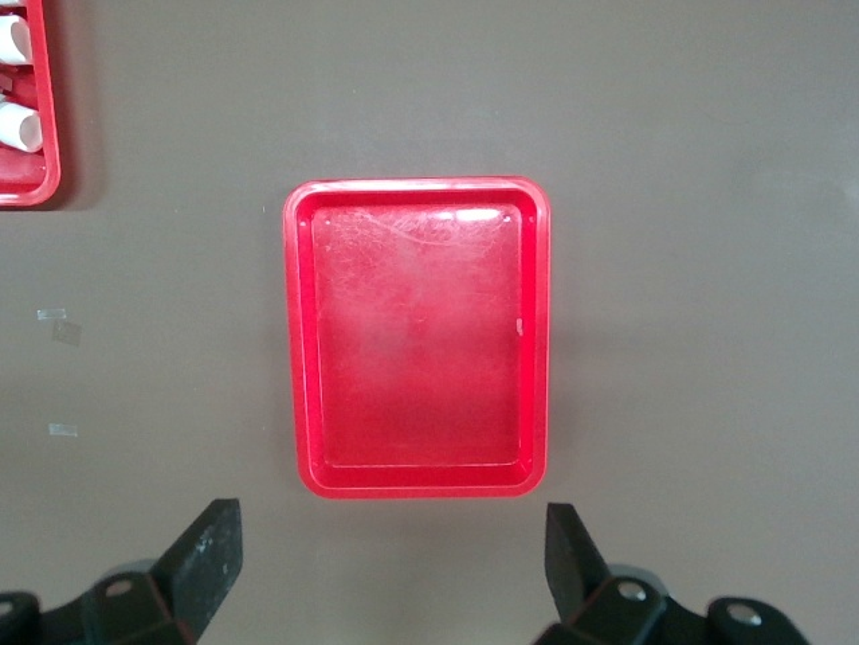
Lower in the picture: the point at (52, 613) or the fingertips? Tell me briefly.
In the picture, the point at (52, 613) appears lower than the fingertips.

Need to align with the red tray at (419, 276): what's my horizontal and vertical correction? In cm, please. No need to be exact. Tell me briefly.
Approximately 0 centimeters to the right and 7 centimeters up.

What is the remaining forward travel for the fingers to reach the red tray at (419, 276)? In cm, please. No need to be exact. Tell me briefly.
About 40 centimeters along the axis.

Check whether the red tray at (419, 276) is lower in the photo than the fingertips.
No.

